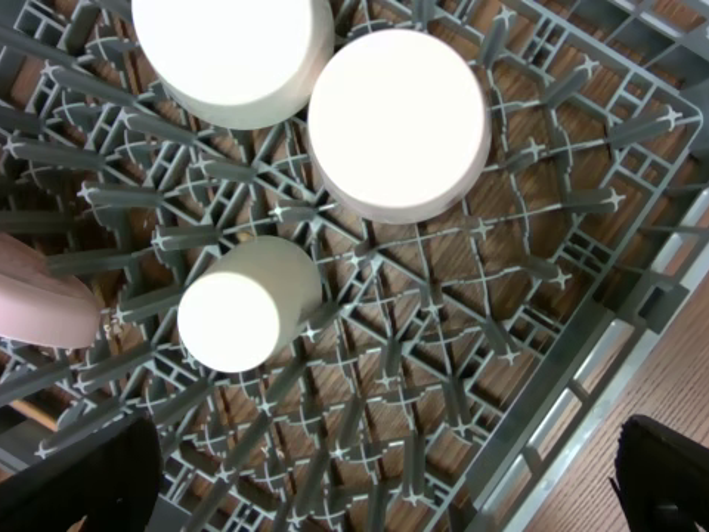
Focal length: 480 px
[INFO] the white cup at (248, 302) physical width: 2.3in
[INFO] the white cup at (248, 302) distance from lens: 10.1in
